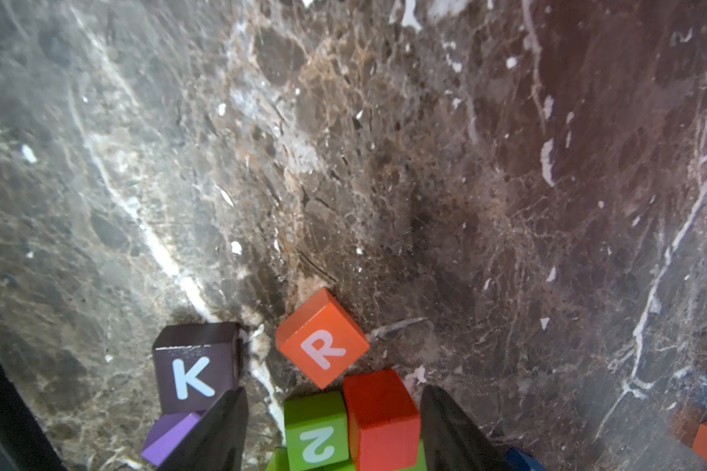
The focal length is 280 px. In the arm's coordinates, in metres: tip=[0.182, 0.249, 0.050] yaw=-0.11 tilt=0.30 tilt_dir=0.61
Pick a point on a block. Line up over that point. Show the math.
Block: at (196, 362)
Going straight down, the gripper lands at: (318, 357)
Gap right in the picture ≈ -0.048 m
Gap up in the picture ≈ 0.005 m
Picture right, in the arm's axes = (cos(yaw), sin(yaw)) = (cos(-0.11), sin(-0.11)) = (0.994, -0.110)
Picture up, in the arm's axes = (-sin(yaw), cos(yaw)) = (0.110, 0.994)
Move = gap right × picture right + gap up × picture up = -0.048 × (0.994, -0.110) + 0.005 × (0.110, 0.994) = (-0.047, 0.010) m
New position = tip + move = (0.182, 0.249) + (-0.047, 0.010) = (0.135, 0.259) m
Length of the move = √((-0.047)² + 0.010²) = 0.048 m
Lined up to begin with (within 0.02 m)? 0.048 ≥ 0.02, so no
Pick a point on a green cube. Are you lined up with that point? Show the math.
Green cube: at (315, 416)
Going straight down, the gripper lands at: (318, 357)
Gap right in the picture ≈ 0.000 m
Gap up in the picture ≈ -0.032 m
Picture right, in the arm's axes = (cos(yaw), sin(yaw)) = (cos(-0.11), sin(-0.11)) = (0.994, -0.110)
Picture up, in the arm's axes = (-sin(yaw), cos(yaw)) = (0.110, 0.994)
Move = gap right × picture right + gap up × picture up = 0.000 × (0.994, -0.110) + (-0.032) × (0.110, 0.994) = (-0.004, -0.032) m
New position = tip + move = (0.182, 0.249) + (-0.004, -0.032) = (0.178, 0.217) m
Length of the move = √((-0.004)² + (-0.032)²) = 0.032 m
Lined up (within 0.02 m)? 0.032 ≥ 0.02, so no
